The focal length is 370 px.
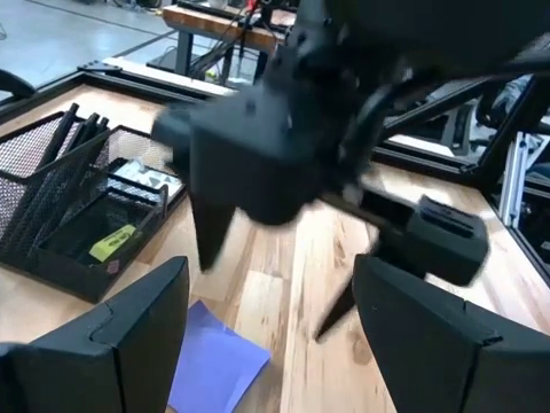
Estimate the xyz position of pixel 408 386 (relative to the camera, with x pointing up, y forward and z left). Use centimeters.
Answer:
(-3.8, 8.1, -2.8)

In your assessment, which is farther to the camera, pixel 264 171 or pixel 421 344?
pixel 264 171

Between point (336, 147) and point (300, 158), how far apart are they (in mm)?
20

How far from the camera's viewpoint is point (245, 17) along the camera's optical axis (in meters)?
1.629

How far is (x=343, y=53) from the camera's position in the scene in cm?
15.2

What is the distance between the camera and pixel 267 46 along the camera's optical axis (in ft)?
5.152

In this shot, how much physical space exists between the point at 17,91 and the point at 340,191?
1.800 feet

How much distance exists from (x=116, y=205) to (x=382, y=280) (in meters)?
0.323

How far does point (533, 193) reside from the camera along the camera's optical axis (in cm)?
66.6

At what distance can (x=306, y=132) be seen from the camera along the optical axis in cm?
14.7

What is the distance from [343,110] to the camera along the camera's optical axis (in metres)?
0.157

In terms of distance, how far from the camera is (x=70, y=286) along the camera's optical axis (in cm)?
28.8

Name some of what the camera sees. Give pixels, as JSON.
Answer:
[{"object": "black mesh organizer", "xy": [47, 218]}]

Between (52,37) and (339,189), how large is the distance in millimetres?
4181

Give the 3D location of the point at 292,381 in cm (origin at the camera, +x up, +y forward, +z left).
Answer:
(-13.5, 28.6, -1.3)

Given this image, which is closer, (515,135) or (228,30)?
(515,135)

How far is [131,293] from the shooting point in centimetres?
7.7

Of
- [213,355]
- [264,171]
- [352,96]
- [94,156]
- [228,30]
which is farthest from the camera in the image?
[228,30]
